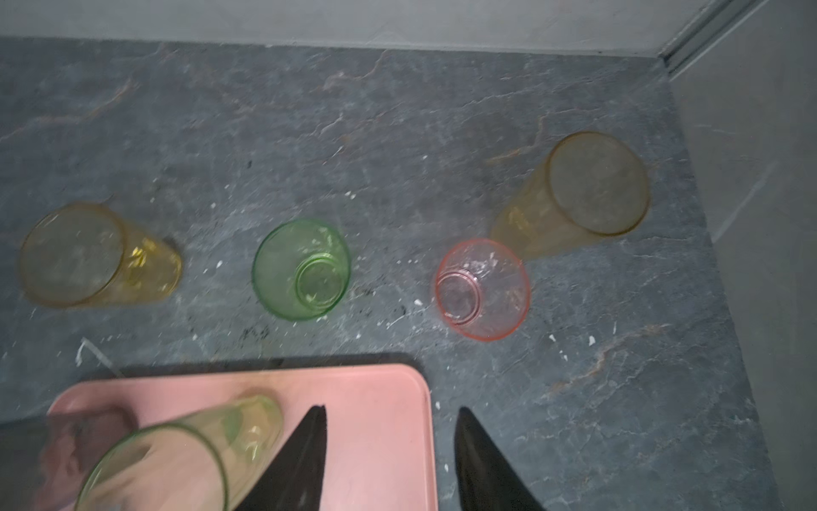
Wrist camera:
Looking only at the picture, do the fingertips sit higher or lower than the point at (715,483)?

higher

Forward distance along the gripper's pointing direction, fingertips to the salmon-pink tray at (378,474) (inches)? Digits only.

4.1

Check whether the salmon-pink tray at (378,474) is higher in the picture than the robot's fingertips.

no

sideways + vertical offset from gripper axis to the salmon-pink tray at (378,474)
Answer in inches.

left by 0.4, then down by 9.1

